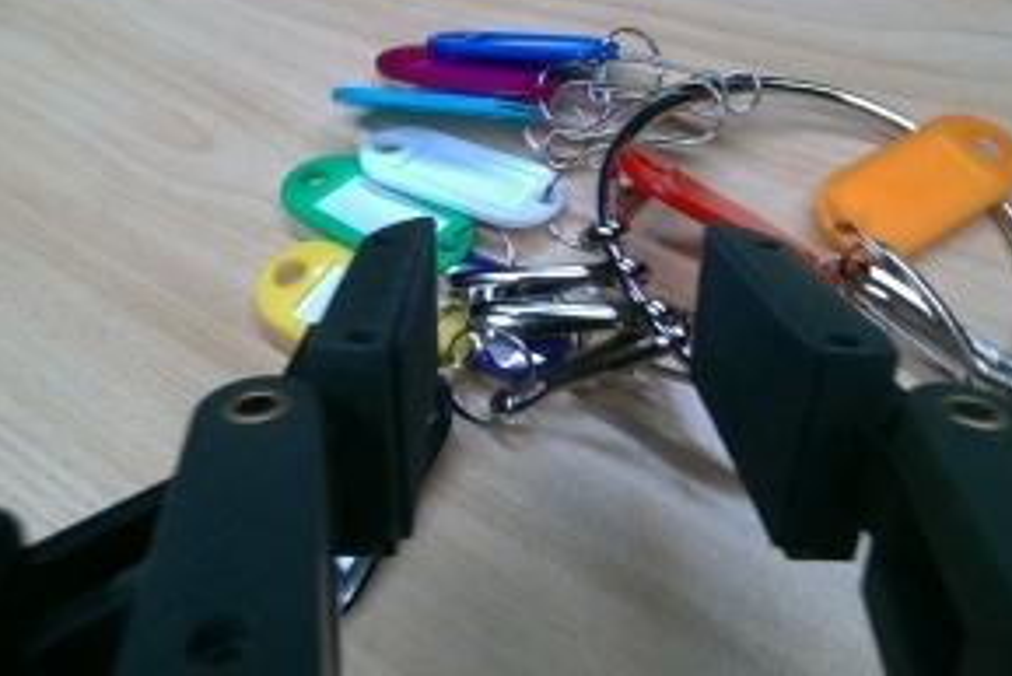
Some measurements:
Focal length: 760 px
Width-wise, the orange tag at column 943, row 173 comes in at 0.022 metres.
